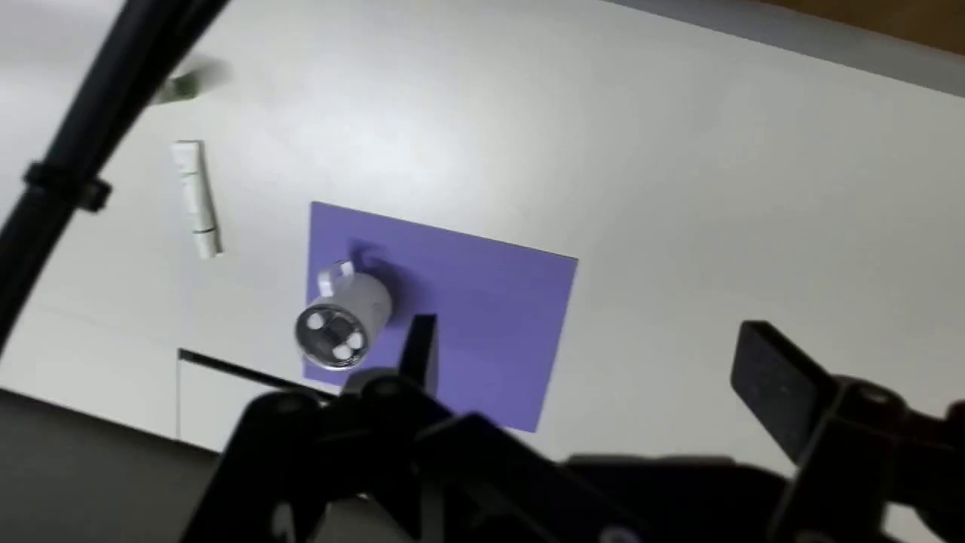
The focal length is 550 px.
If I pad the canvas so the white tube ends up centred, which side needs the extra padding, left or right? left
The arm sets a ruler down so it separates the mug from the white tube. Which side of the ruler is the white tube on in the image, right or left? left
